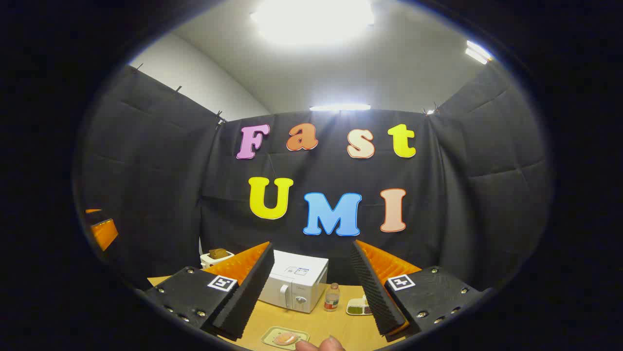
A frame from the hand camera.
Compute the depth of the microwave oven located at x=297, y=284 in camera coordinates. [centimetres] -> 42.7cm
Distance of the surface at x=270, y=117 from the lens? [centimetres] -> 118.9cm
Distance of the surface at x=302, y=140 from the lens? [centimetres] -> 104.9cm
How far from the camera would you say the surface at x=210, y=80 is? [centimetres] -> 145.2cm
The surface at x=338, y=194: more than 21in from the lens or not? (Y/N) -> Y
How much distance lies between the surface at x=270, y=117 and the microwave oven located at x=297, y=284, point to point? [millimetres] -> 1300mm
